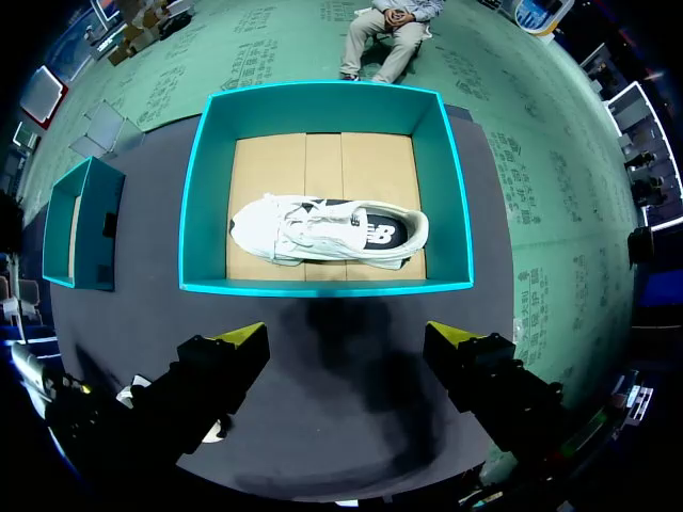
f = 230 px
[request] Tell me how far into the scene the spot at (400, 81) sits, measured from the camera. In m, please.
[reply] I'd say 1.357 metres.
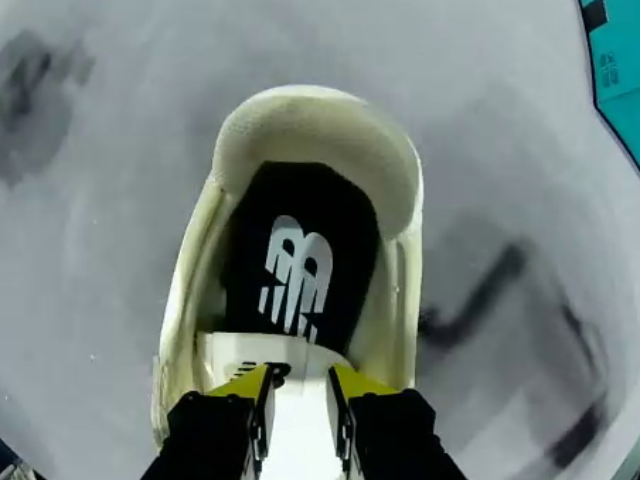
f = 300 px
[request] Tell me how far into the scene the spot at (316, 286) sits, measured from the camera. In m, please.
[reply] I'd say 0.128 metres.
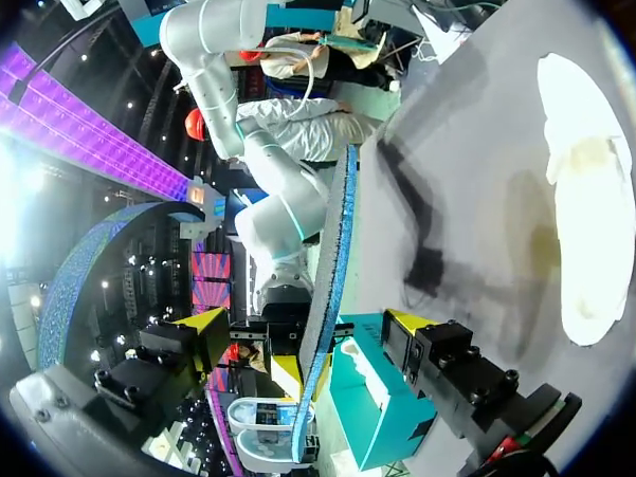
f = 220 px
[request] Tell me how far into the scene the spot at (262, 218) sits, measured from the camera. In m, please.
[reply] I'd say 0.382 metres.
